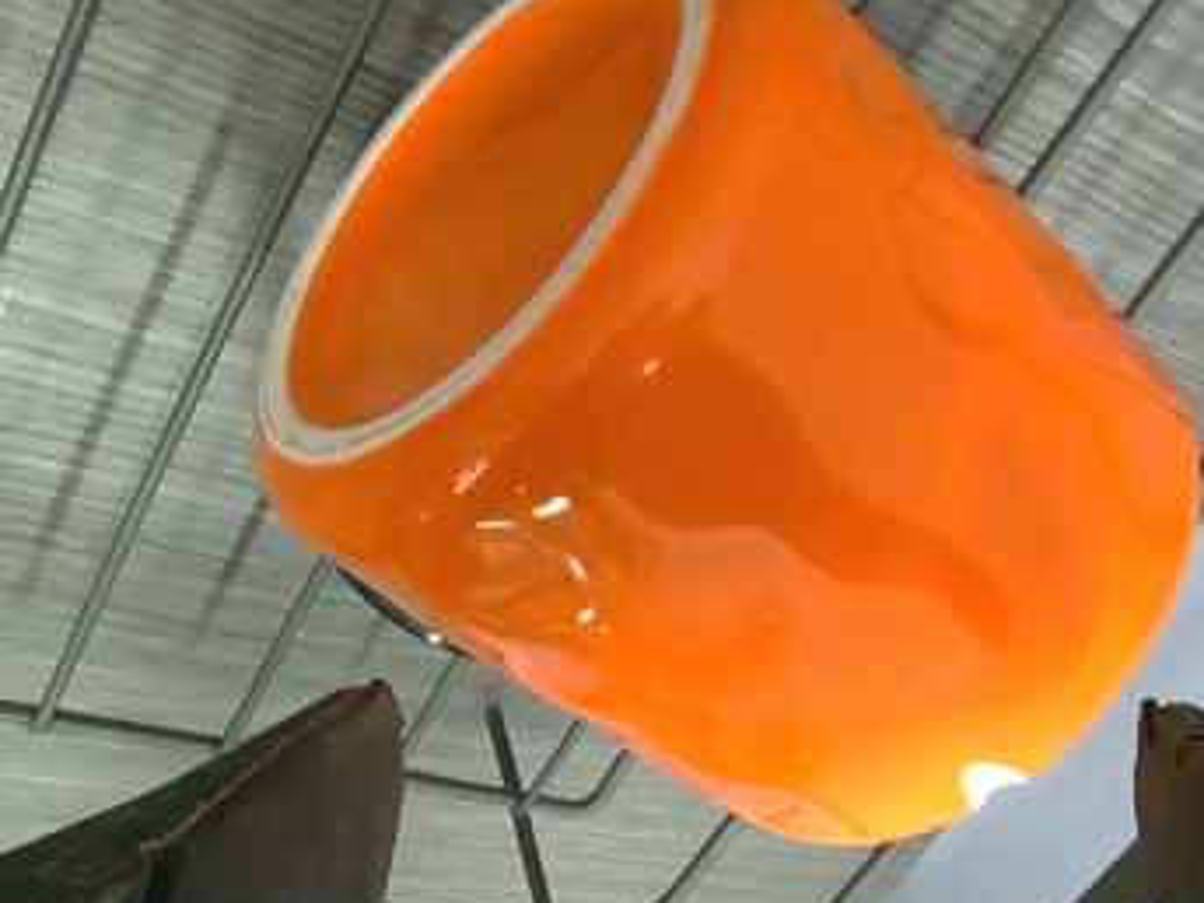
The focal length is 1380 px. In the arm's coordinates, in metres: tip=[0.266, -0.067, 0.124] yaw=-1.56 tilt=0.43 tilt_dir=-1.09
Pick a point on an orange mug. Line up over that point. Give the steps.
Orange mug: pixel (687, 379)
Where the gripper would land: (741, 675)
Gap right in the image ≈ -0.003 m
Gap up in the image ≈ 0.035 m
Image right, in the arm's axes = (cos(yaw), sin(yaw)) = (cos(-1.56), sin(-1.56)) = (0.011, -1.000)
Image up, in the arm's axes = (-sin(yaw), cos(yaw)) = (1.000, 0.011)
Move = gap right × image right + gap up × image up = -0.003 × (0.011, -1.000) + 0.035 × (1.000, 0.011) = (0.035, 0.003) m
New position = tip + move = (0.266, -0.067) + (0.035, 0.003) = (0.301, -0.064) m
Length of the move = √(0.035² + 0.003²) = 0.035 m
Lined up to begin with (within 0.02 m)? 0.035 ≥ 0.02, so no
